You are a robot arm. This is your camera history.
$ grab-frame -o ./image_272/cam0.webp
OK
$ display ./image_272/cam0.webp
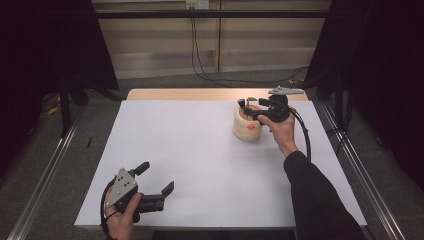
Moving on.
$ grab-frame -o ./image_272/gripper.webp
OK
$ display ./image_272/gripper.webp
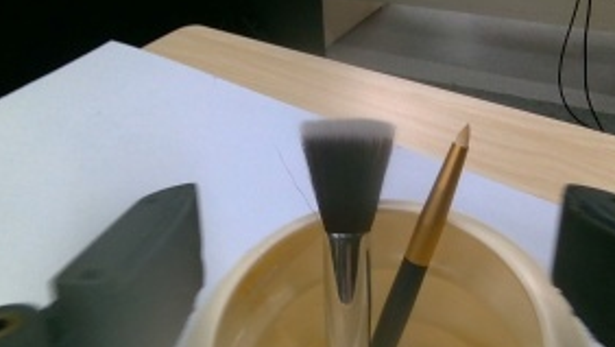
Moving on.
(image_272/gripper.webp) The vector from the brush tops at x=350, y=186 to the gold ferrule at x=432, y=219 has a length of 1.0in.
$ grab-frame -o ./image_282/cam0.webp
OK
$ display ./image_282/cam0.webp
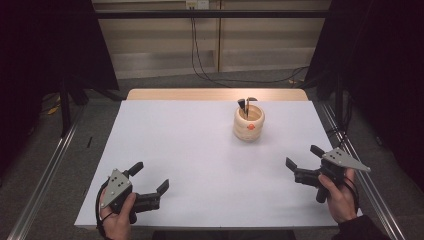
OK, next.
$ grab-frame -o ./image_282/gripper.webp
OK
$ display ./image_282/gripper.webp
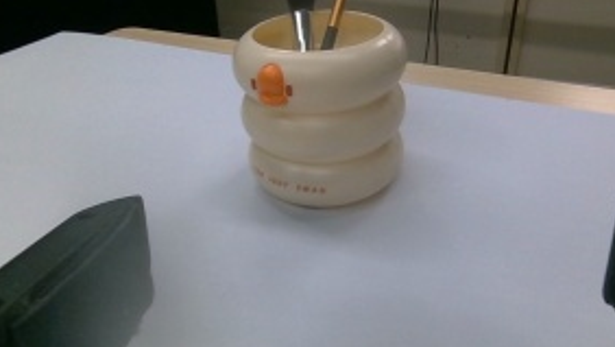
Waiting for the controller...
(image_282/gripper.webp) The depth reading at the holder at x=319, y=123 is 10.2in.
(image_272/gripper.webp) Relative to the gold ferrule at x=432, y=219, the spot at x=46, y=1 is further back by 35.1in.
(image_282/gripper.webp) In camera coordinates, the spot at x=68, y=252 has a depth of 2.8in.
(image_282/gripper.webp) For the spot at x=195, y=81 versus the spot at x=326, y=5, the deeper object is the spot at x=326, y=5.
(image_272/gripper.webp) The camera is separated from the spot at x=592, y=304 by 3.4in.
